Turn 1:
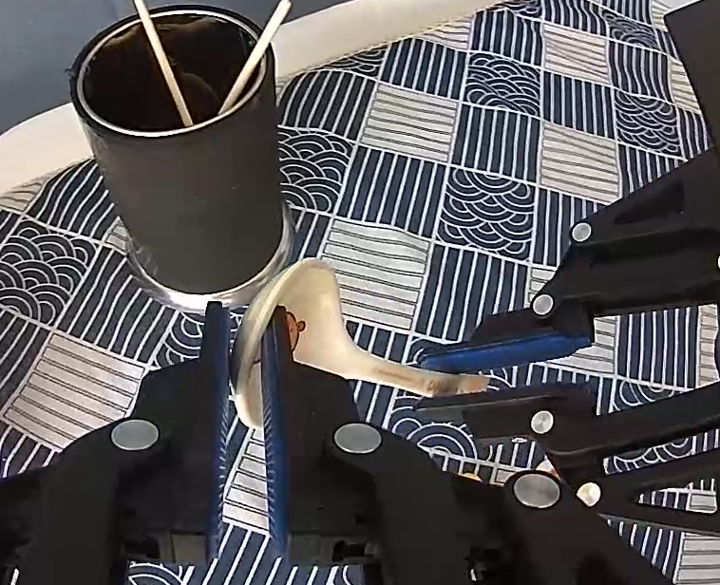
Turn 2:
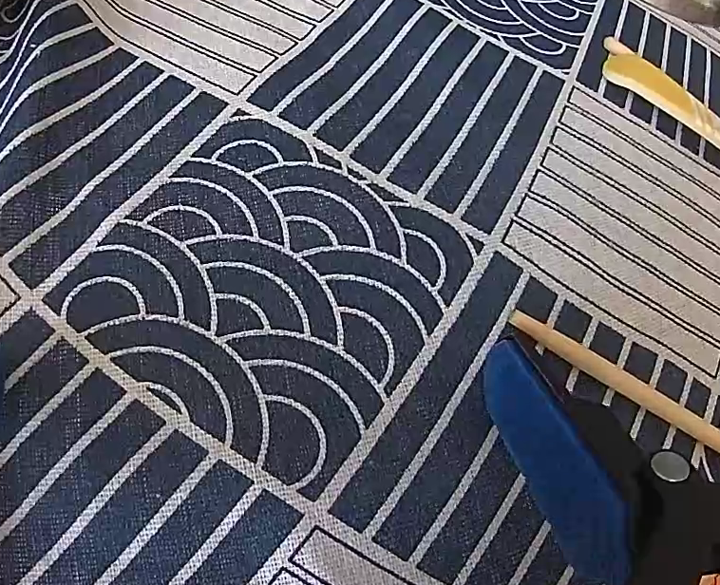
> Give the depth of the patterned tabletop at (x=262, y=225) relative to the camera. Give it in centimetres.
Depth: 13.0 cm.
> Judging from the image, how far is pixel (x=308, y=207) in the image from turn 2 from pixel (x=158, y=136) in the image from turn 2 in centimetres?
It's about 4.2 cm.
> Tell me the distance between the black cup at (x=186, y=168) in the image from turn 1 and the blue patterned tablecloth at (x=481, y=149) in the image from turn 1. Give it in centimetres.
It comes to 27.3 cm.
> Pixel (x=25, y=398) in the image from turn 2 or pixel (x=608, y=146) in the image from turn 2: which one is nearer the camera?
Pixel (x=25, y=398) in the image from turn 2, by the look of it.
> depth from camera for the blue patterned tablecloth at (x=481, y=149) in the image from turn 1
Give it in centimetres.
45.7 cm, roughly.
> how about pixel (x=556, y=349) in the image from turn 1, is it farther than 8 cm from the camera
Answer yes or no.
yes
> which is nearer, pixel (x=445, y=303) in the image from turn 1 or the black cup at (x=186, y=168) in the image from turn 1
Going with the black cup at (x=186, y=168) in the image from turn 1.
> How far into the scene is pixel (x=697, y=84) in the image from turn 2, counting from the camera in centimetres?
Around 18.5 cm.
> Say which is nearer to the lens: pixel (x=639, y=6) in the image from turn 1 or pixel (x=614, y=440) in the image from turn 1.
Pixel (x=614, y=440) in the image from turn 1 is nearer the lens.
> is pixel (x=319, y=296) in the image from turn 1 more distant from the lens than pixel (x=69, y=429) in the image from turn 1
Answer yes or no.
no
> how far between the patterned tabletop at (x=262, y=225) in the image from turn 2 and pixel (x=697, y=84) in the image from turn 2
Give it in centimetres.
Just about 17.2 cm.
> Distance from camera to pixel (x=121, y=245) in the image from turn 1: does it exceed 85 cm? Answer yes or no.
no
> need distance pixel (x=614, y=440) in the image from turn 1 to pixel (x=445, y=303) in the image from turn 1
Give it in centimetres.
Straight line: 24.5 cm.
